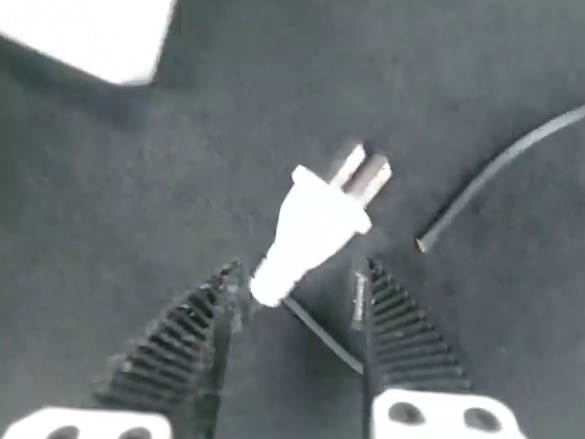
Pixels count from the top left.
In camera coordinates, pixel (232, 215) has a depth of 13.2 centimeters.
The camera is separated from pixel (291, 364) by 15.1 centimeters.
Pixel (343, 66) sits 12.1 centimeters from the camera.
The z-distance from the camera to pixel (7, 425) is 15.0 centimeters.
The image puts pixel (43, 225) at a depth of 12.9 centimeters.
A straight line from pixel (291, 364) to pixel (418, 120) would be 8.9 centimeters long.
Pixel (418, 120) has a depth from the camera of 12.7 centimeters.
